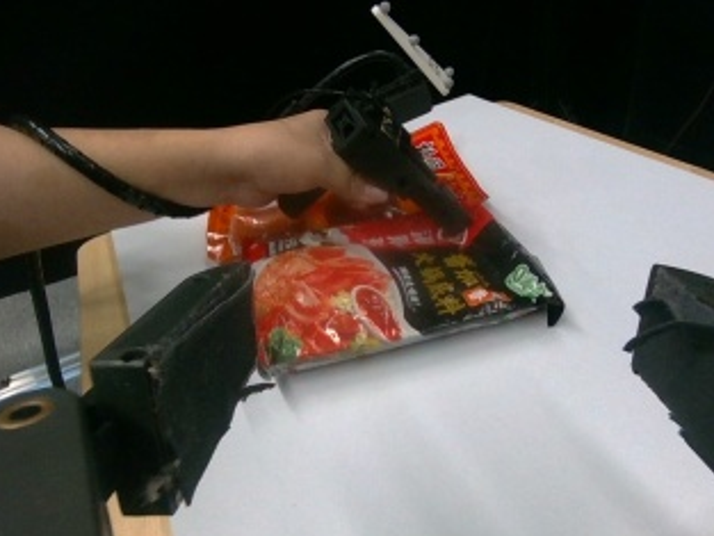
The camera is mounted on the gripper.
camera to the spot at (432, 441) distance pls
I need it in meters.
Around 0.271 m.
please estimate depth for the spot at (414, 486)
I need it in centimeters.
It's 25.2 cm away.
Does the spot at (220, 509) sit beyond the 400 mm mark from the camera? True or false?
false
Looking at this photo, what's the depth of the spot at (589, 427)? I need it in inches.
Somewhere near 10.2 in.
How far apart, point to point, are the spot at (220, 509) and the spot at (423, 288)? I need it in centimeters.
Roughly 17.6 cm in a straight line.
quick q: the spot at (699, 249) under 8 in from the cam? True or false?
false
